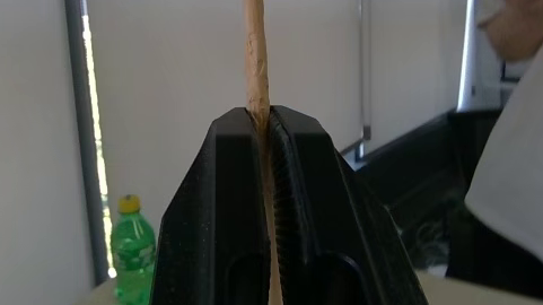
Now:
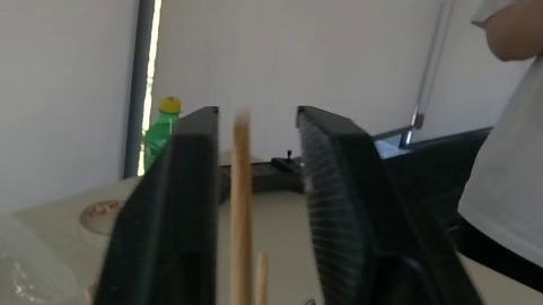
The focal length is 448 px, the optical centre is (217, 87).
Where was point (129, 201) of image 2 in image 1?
on the gripper
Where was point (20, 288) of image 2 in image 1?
out of view
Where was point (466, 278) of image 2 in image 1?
on the gripper
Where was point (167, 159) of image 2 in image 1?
on the gripper
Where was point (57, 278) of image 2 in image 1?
out of view
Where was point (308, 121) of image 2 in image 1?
on the gripper
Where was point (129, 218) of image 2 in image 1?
on the gripper
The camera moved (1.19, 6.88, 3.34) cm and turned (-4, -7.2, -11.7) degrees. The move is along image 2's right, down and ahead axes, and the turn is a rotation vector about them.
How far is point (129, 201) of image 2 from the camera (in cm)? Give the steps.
Match in image 1: it moves with the camera, so can't triangulate
Depth ≈ 7.0 cm
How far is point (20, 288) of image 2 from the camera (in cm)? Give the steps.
Match in image 1: out of view, so can't triangulate
Depth ≈ 39.6 cm
